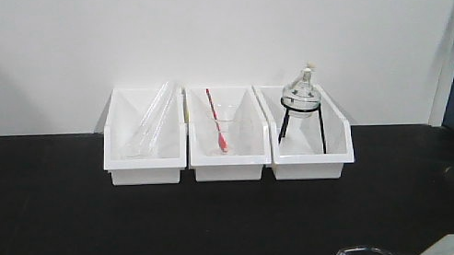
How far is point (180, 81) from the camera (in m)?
1.029
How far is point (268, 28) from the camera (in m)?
0.990
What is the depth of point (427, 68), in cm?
105.7
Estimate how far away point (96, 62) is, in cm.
99.7
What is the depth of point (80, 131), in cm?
105.9
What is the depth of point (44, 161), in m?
0.961
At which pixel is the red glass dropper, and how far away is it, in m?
(222, 142), 0.985 m
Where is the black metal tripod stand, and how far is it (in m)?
(286, 110), 1.036 m
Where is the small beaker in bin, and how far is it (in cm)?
(227, 130), 101.3 cm
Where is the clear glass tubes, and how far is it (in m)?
(142, 140), 0.997 m
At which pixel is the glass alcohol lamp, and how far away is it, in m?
(302, 88), 0.904 m
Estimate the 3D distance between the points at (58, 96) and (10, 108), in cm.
11.7
